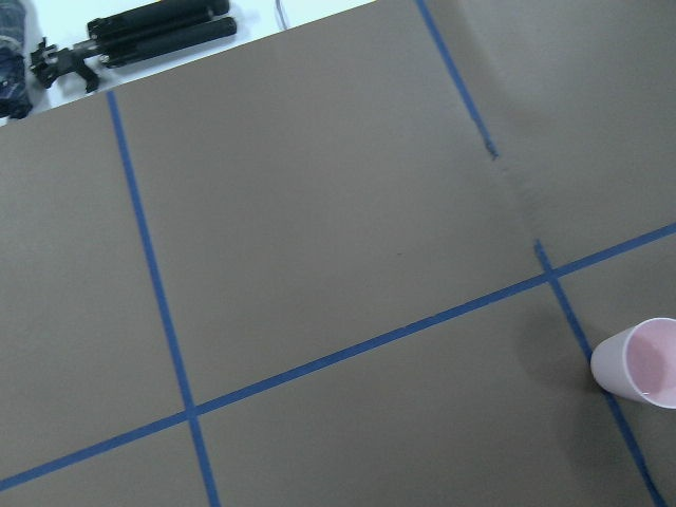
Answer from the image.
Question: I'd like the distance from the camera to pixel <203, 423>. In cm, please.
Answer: The depth is 49.8 cm.

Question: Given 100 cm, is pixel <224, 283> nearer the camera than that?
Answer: Yes.

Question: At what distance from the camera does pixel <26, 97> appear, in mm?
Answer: It's 684 mm away.

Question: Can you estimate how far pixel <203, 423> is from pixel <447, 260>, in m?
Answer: Around 0.306 m, point to point.

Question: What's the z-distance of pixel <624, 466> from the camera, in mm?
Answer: About 476 mm.

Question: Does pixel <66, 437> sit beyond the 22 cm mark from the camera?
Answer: Yes.

